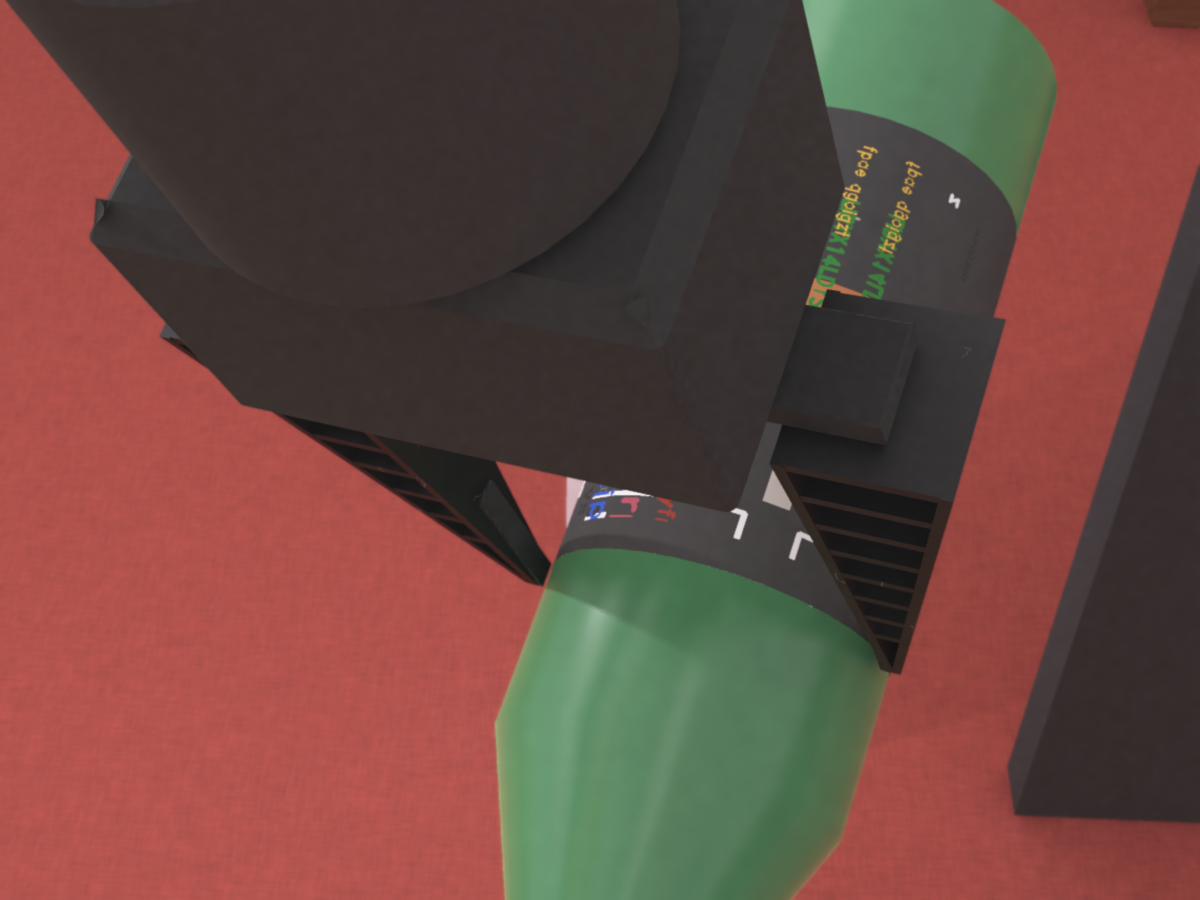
Which object has the greater depth, the surface at 962,836 or the surface at 446,310? Answer: The surface at 962,836 lies farther out.
Find the distance between the surface at 233,35 and the camera. [centimeters] A rough figure will do. Answer: Estimated at 16cm.
Order the surface at 567,260 and the surface at 636,887 by distance to the camera: which is closest? Answer: Pretty sure it's the surface at 567,260.
